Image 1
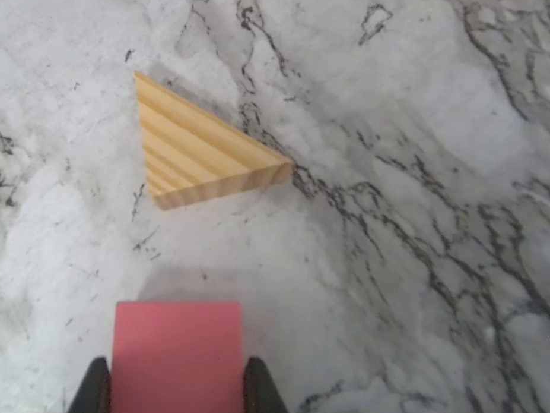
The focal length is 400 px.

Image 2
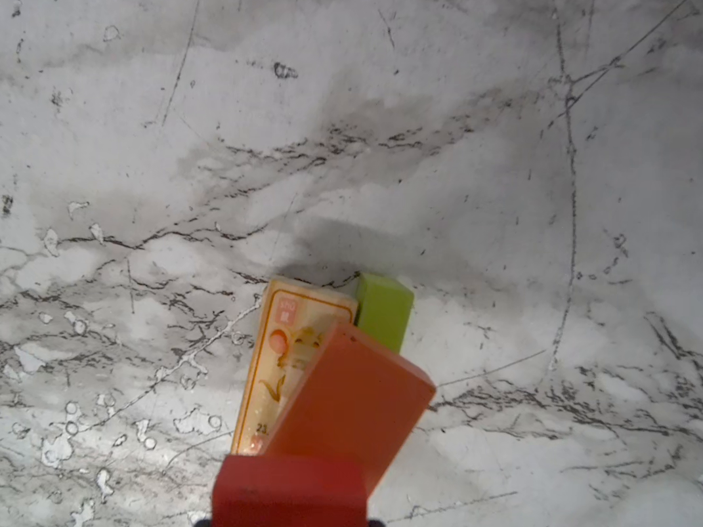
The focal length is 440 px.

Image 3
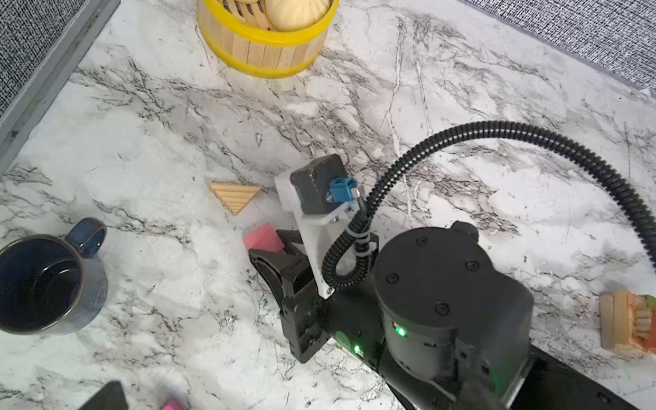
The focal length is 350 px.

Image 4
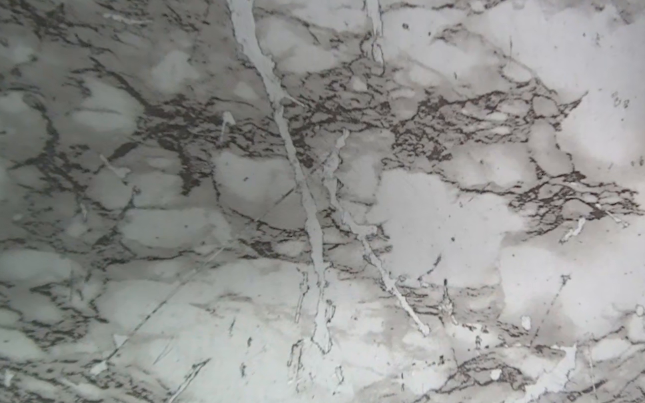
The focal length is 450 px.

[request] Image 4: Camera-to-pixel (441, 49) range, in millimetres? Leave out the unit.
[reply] 176
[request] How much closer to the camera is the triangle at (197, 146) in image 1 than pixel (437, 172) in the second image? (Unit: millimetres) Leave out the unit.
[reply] 59
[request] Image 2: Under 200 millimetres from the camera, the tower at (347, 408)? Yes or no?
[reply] Yes
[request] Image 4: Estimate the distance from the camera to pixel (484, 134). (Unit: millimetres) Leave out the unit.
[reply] 177
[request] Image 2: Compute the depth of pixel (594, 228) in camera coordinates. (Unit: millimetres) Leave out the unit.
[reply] 173
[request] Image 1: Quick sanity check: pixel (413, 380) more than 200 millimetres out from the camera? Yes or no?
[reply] No
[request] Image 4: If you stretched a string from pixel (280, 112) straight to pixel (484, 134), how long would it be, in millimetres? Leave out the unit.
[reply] 82
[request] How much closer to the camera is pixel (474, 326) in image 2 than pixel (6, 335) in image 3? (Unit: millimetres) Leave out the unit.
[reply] 100
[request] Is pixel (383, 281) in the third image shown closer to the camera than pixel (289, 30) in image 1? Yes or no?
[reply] No
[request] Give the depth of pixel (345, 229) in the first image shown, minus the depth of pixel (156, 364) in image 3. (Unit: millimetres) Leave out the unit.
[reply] -185
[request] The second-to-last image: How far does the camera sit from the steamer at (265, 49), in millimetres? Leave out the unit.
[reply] 379
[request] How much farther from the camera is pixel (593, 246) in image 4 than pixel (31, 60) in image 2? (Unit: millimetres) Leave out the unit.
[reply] 27
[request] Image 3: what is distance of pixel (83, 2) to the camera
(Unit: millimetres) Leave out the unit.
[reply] 433
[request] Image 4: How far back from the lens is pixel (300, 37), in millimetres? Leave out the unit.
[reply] 169
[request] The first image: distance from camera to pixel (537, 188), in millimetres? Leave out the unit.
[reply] 122
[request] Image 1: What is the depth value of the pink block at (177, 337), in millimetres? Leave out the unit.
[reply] 94
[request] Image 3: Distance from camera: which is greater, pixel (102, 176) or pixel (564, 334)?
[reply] pixel (564, 334)
